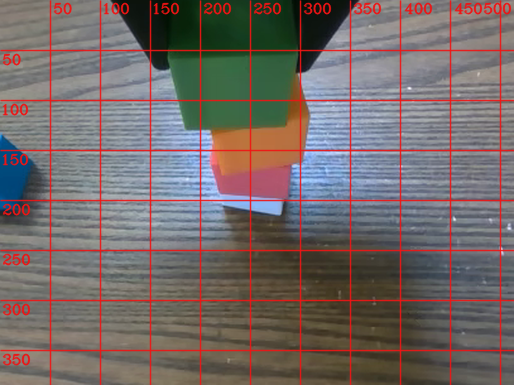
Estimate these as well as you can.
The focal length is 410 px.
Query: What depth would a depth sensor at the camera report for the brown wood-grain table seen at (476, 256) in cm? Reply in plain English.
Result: The range from the camera to the brown wood-grain table seen at (476, 256) is 17.0 centimeters.
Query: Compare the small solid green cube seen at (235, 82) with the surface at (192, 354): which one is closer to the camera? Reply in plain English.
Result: Out of the small solid green cube seen at (235, 82) and the surface at (192, 354), closest to the camera is the small solid green cube seen at (235, 82).
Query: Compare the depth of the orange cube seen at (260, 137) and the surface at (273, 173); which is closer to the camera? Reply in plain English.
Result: Looking at the orange cube seen at (260, 137) and the surface at (273, 173), the camera sits closer to the orange cube seen at (260, 137).
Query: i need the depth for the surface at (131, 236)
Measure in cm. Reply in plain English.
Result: The camera is separated from the surface at (131, 236) by 17.7 centimeters.
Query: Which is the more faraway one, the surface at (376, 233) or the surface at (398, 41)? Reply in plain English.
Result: Seen from the camera, of the surface at (376, 233) and the surface at (398, 41) the further one is the surface at (398, 41).
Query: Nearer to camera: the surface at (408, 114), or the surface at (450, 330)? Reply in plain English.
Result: Of the surface at (408, 114) and the surface at (450, 330), the camera is closer to the surface at (450, 330).
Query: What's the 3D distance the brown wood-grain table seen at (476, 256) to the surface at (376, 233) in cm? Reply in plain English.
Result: The distance separating the brown wood-grain table seen at (476, 256) and the surface at (376, 233) is roughly 3.9 centimeters.
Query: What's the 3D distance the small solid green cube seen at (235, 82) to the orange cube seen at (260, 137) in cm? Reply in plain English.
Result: The straight-line distance between the small solid green cube seen at (235, 82) and the orange cube seen at (260, 137) is 3.0 centimeters.
